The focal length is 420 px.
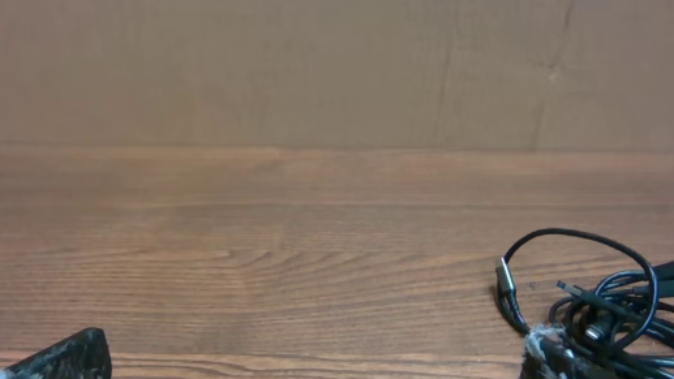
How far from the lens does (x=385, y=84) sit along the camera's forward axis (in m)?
0.59

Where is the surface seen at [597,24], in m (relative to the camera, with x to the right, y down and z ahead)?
(0.333, -0.211, 0.557)

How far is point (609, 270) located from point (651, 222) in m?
0.12

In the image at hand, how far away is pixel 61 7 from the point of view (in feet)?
1.74

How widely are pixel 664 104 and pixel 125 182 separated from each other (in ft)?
2.40

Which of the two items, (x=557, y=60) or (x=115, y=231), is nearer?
(x=115, y=231)

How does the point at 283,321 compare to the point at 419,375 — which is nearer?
the point at 419,375

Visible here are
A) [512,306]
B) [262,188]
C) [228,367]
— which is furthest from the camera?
[262,188]

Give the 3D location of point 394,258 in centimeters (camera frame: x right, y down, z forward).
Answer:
(5.3, 6.4, 39.5)

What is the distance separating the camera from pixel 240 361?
288mm

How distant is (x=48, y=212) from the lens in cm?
44.7

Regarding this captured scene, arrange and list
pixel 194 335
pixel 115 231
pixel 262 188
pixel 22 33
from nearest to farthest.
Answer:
pixel 194 335 → pixel 115 231 → pixel 262 188 → pixel 22 33

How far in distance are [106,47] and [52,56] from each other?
77 millimetres

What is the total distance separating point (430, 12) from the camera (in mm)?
546

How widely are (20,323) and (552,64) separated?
0.65 meters

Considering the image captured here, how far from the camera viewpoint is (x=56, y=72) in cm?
57.0

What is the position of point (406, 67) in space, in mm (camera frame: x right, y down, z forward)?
(92, -164, 576)

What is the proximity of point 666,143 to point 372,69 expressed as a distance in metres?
0.45

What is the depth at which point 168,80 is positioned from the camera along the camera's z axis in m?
0.58

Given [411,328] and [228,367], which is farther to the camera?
[411,328]

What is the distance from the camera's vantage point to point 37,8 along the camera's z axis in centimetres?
53.2

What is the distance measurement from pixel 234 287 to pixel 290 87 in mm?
323

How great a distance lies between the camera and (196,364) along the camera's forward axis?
28.4cm
